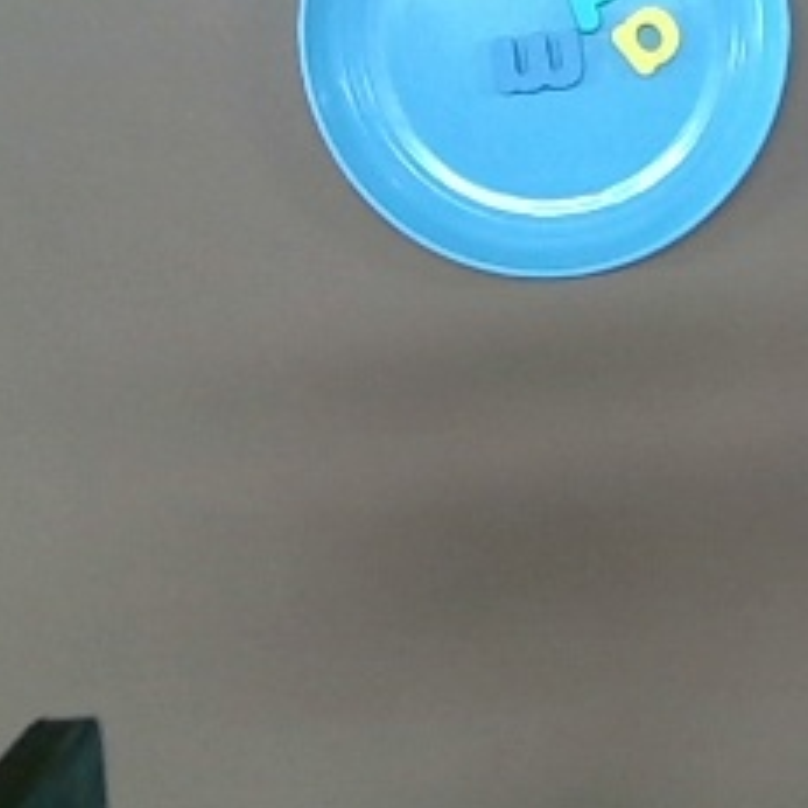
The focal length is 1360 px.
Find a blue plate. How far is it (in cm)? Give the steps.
Location: (540, 19)
Endpoints: (299, 29), (788, 29)
Size in the image = 788 − 299 = 489 px
Physical size ≈ 19.7 cm
Distance from the camera = focal length × physical size / size in the image = 1360 × 19.7 / 489 = 54.8 cm
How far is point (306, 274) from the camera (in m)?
0.585
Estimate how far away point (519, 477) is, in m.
0.599
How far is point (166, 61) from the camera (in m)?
0.571
